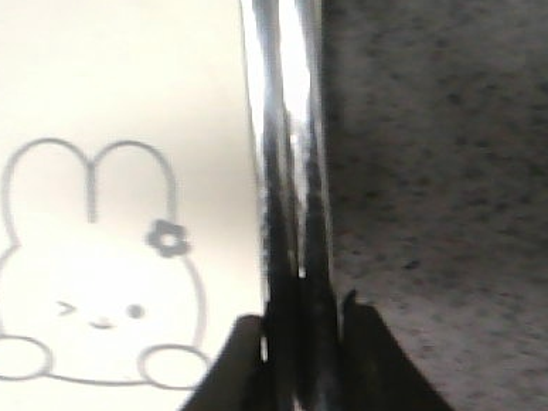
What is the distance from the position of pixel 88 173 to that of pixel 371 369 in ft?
0.413

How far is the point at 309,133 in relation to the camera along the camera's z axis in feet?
0.325

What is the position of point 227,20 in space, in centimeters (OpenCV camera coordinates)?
(-1.3, -5.0, 18.7)

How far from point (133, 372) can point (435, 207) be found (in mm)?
99

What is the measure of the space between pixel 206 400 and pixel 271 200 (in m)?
0.030

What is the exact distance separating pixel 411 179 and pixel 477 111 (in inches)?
1.02

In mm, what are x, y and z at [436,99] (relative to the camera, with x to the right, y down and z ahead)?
(45, -29, 190)

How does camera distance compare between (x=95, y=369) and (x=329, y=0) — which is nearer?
(x=329, y=0)

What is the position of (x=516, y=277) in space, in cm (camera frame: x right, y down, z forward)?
(6.9, 2.0, 19.7)

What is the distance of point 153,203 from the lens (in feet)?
0.647

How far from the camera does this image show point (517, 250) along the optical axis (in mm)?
196

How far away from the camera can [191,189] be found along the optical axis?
0.643 ft

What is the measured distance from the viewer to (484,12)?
18.5cm

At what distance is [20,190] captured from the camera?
198mm

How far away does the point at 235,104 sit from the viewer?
191 mm

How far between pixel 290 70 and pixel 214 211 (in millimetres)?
104

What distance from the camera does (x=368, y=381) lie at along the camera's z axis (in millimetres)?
90

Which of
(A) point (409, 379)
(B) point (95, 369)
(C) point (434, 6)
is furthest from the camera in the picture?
(B) point (95, 369)

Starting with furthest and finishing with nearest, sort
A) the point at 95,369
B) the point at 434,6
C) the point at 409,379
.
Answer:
the point at 95,369, the point at 434,6, the point at 409,379

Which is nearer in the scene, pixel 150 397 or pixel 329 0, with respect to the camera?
pixel 329 0

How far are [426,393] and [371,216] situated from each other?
0.112 meters

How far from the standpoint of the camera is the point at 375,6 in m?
0.186
